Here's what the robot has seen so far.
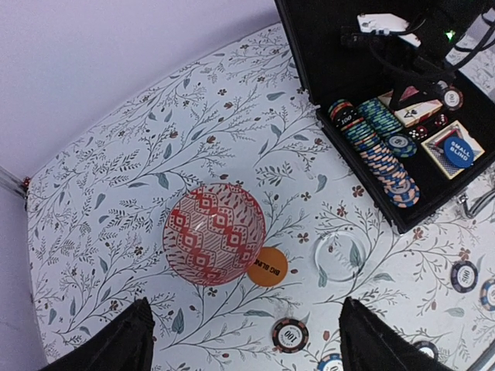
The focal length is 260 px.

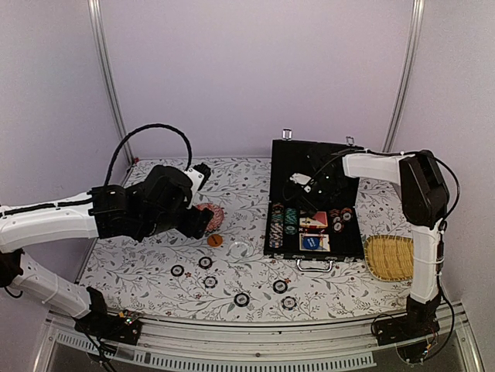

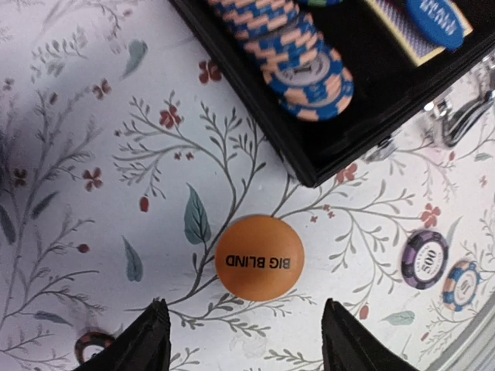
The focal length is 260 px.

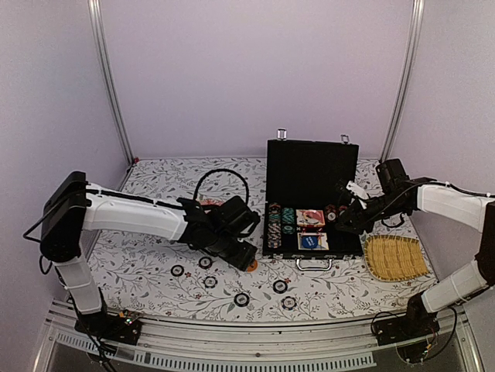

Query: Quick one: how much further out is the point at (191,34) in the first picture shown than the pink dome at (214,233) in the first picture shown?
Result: 170 mm
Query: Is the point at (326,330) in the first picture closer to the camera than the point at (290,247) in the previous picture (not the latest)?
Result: no
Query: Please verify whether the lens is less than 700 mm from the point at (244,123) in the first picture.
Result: yes
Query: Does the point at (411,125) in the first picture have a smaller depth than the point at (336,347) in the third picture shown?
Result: no
